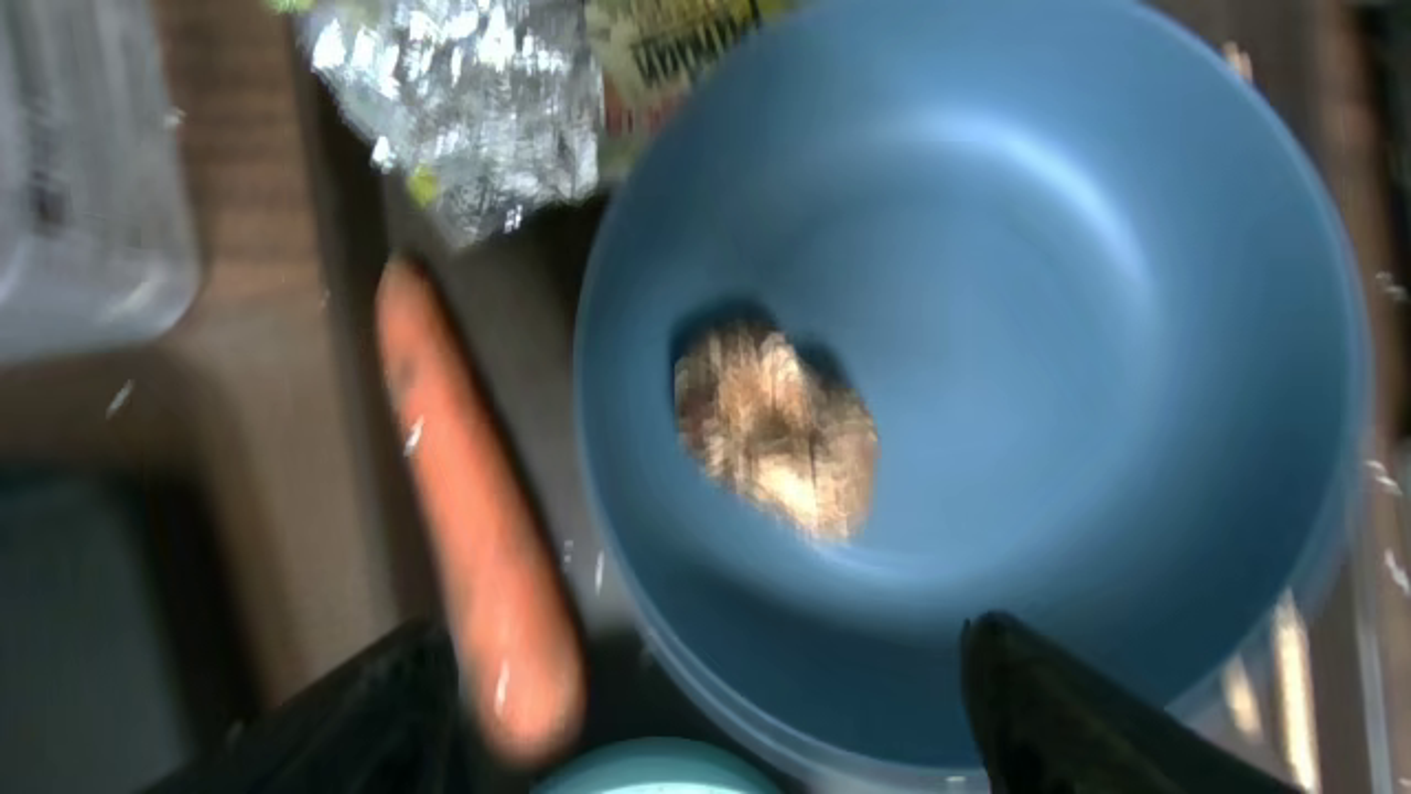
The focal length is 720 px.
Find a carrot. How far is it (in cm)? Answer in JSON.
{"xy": [508, 614], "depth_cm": 18.3}
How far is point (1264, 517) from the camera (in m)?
0.195
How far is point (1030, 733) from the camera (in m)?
0.078
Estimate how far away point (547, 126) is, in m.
0.193
